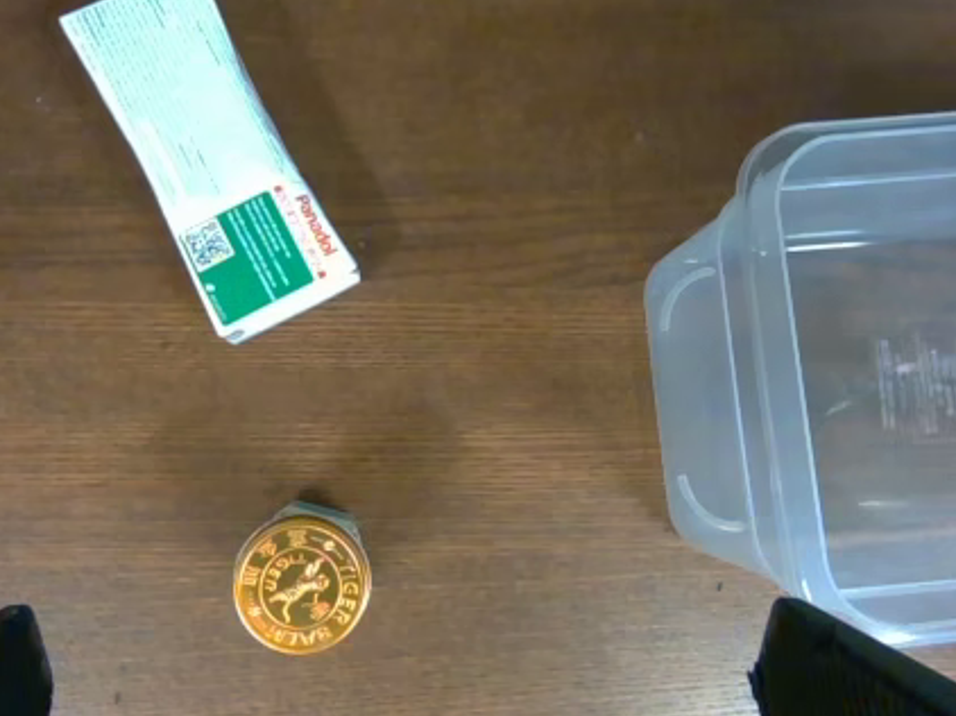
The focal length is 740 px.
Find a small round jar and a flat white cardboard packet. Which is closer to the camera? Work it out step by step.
Small round jar: at (300, 590), depth ≈ 20.8 cm
Flat white cardboard packet: at (209, 155), depth ≈ 24.1 cm
Compare the depths: 20.8 < 24.1
Answer: small round jar
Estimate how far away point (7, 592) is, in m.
0.25
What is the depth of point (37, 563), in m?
0.26
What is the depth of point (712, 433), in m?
0.23
